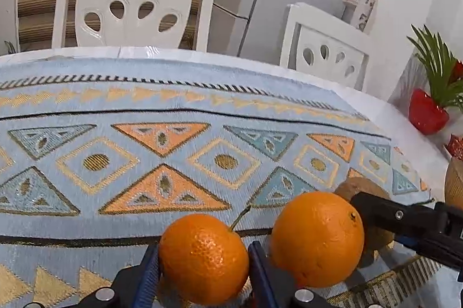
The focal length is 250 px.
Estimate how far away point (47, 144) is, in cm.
17.2
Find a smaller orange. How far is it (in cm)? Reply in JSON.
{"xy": [204, 258], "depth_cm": 10.1}
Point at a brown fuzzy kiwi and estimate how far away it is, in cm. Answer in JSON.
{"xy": [377, 238], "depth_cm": 14.3}
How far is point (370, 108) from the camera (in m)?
0.489
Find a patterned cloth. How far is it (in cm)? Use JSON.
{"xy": [37, 181], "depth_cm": 14.8}
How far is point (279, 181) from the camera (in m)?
0.201
